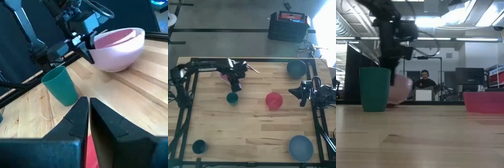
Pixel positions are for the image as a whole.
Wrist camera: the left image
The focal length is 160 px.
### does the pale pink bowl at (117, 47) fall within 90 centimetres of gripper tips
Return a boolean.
True

